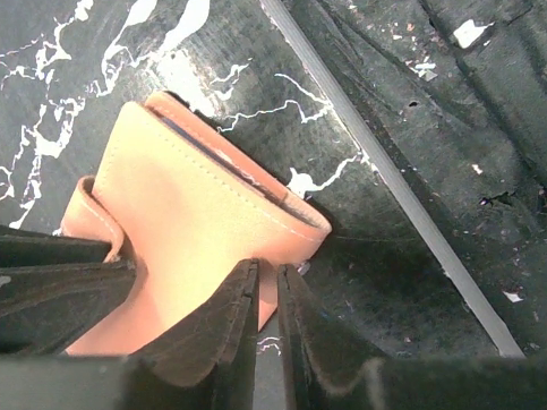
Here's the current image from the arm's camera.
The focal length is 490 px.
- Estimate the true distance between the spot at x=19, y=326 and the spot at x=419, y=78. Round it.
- 13 centimeters
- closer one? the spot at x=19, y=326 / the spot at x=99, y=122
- the spot at x=19, y=326
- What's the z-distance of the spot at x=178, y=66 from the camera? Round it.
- 16 centimeters
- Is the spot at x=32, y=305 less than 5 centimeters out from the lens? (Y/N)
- N
